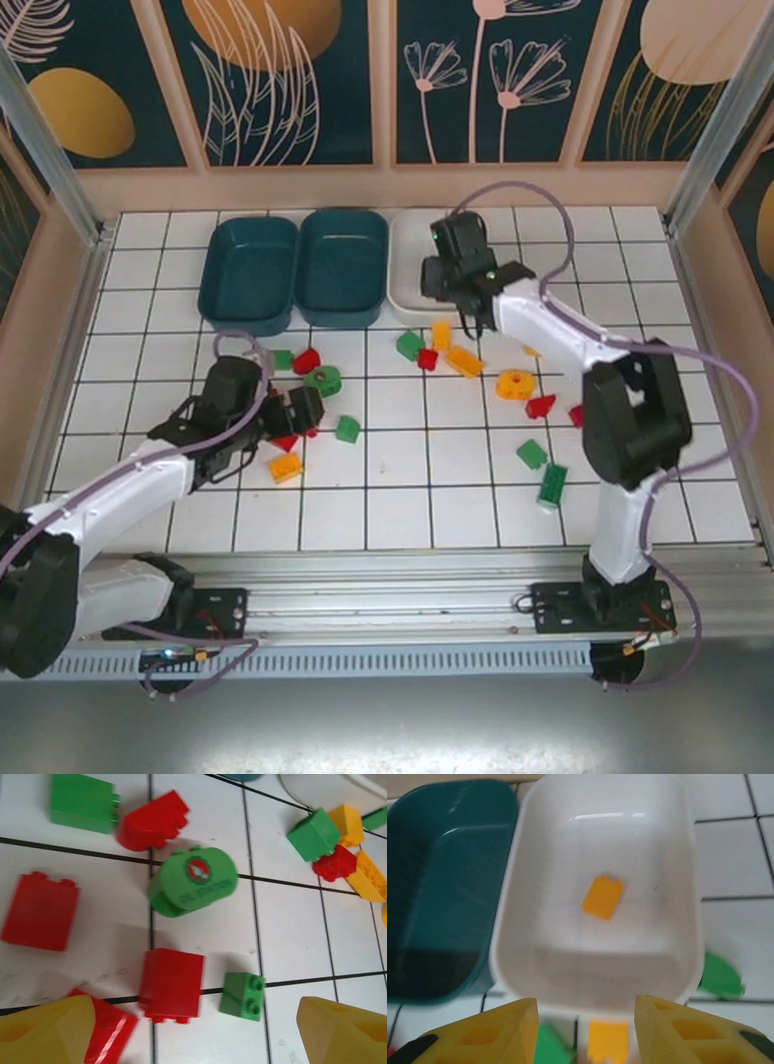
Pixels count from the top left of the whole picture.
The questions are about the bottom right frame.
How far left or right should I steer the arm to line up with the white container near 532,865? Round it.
5 cm to the left
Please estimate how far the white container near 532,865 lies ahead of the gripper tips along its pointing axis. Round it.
around 19 cm
